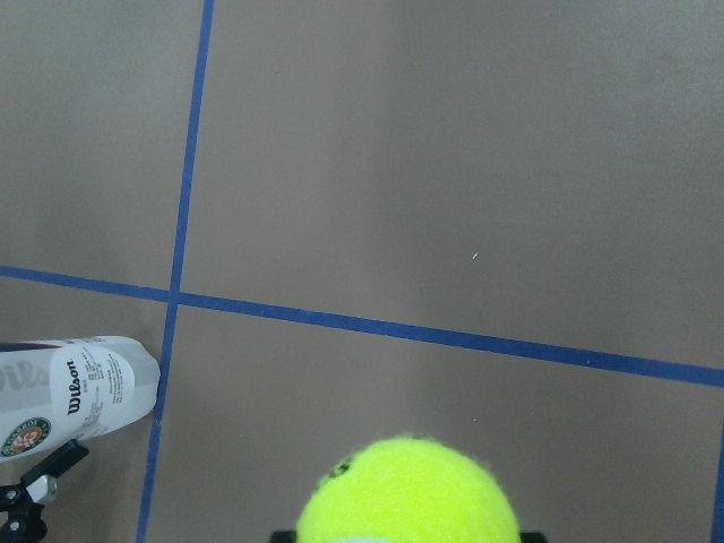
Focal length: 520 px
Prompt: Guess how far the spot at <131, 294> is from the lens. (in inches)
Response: 17.6 in

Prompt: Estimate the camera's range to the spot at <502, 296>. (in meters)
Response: 0.340 m

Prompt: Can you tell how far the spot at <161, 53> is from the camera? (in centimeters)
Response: 45.2 cm

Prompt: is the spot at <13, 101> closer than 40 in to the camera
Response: Yes

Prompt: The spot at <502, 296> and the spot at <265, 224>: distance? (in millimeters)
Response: 186 mm

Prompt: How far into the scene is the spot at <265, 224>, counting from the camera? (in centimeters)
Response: 40.5 cm

